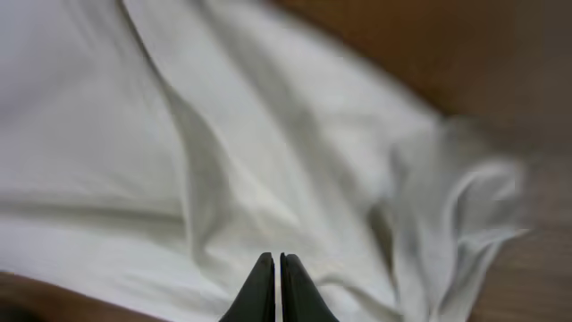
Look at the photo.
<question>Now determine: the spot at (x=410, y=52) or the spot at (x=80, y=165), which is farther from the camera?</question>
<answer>spot at (x=80, y=165)</answer>
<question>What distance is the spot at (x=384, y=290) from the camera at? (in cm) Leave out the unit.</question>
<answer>15.6</answer>
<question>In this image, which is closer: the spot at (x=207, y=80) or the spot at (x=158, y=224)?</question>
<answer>spot at (x=207, y=80)</answer>
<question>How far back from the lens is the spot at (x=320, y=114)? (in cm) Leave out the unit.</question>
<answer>13.8</answer>
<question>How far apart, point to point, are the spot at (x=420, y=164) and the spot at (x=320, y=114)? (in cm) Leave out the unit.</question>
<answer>5.1</answer>
